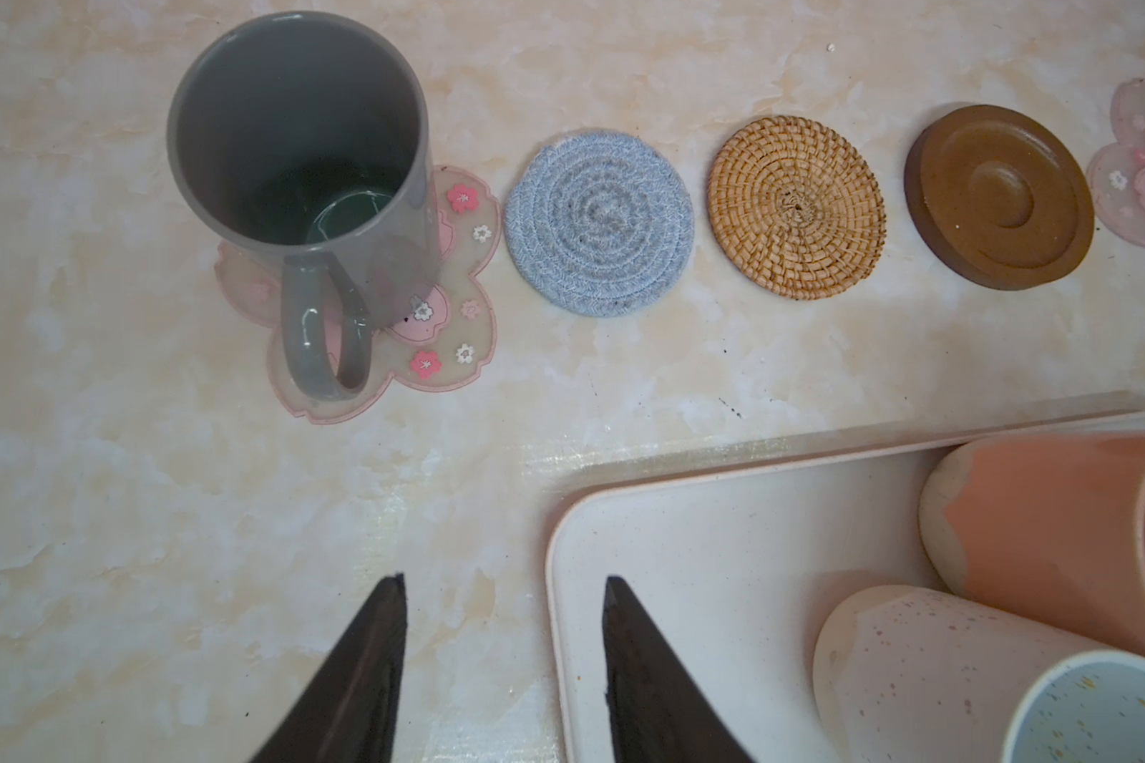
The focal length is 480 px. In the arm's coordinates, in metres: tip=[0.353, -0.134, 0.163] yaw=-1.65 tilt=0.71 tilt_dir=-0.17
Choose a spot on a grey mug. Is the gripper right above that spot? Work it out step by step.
Grey mug: pixel (300, 150)
Spot straight below the gripper: (482, 510)
Offset right in the image ≈ -0.083 m
Offset up in the image ≈ 0.148 m
Image right, in the arm's axes = (cos(yaw), sin(yaw)) = (cos(-1.65), sin(-1.65)) = (-0.079, -0.997)
Image up, in the arm's axes = (-sin(yaw), cos(yaw)) = (0.997, -0.079)
Move = offset right × image right + offset up × image up = -0.083 × (-0.079, -0.997) + 0.148 × (0.997, -0.079) = (0.154, 0.071) m
New position = tip + move = (0.353, -0.134) + (0.154, 0.071) = (0.507, -0.063) m
Distance to move = √(0.154² + 0.071²) = 0.170 m
Lined up (within 0.02 m)? 0.170 ≥ 0.02, so no
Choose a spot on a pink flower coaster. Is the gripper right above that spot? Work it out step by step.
Pink flower coaster: pixel (457, 320)
Spot straight below the gripper: (482, 510)
Offset right in the image ≈ -0.014 m
Offset up in the image ≈ 0.091 m
Image right, in the arm's axes = (cos(yaw), sin(yaw)) = (cos(-1.65), sin(-1.65)) = (-0.079, -0.997)
Image up, in the arm's axes = (-sin(yaw), cos(yaw)) = (0.997, -0.079)
Move = offset right × image right + offset up × image up = -0.014 × (-0.079, -0.997) + 0.091 × (0.997, -0.079) = (0.092, 0.007) m
New position = tip + move = (0.353, -0.134) + (0.092, 0.007) = (0.445, -0.127) m
Distance to move = √(0.092² + 0.007²) = 0.092 m
Lined up (within 0.02 m)? 0.092 ≥ 0.02, so no
